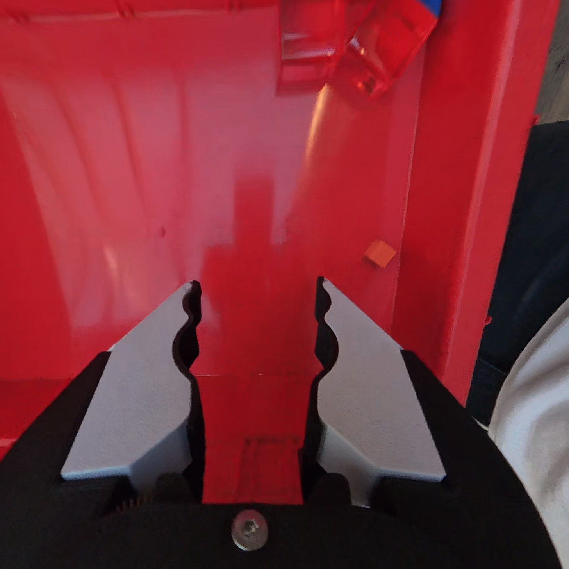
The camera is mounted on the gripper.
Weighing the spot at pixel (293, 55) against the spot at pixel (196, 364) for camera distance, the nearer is the spot at pixel (293, 55).
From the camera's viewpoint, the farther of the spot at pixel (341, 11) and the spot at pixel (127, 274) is the spot at pixel (127, 274).
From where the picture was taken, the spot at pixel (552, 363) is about 0.192m away.
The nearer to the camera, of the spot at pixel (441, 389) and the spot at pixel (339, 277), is the spot at pixel (441, 389).
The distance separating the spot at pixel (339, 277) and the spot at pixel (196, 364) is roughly 0.103m.
